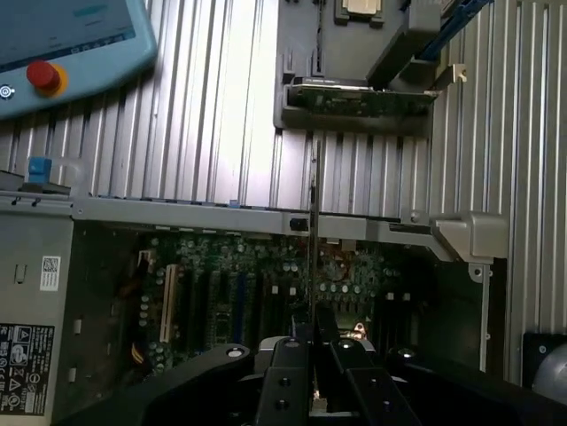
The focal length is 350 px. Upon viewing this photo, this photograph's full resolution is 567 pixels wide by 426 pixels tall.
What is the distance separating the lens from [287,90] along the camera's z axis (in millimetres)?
399

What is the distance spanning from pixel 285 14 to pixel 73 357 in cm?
44.5

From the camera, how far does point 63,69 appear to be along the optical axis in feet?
1.284

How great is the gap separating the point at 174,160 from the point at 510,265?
0.451m

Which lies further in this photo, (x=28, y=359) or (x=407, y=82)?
(x=407, y=82)

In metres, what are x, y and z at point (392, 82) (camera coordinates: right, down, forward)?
(0.143, -0.175, 0.450)

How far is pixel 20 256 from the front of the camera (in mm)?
255

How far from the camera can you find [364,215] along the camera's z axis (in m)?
0.436

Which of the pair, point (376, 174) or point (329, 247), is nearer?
point (329, 247)

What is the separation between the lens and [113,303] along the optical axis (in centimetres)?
34.7

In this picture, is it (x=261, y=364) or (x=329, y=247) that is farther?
(x=329, y=247)

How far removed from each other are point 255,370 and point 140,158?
0.381 meters

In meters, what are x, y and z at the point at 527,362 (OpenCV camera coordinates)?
(0.314, 0.187, 0.442)

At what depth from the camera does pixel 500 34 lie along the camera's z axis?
47.9 cm

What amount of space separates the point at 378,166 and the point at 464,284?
0.628ft

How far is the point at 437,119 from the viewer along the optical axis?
0.461m

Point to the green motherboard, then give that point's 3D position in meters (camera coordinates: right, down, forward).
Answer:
(267, 284), at (-0.019, 0.079, 0.411)

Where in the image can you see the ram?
(314, 231)

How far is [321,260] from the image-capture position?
0.419m
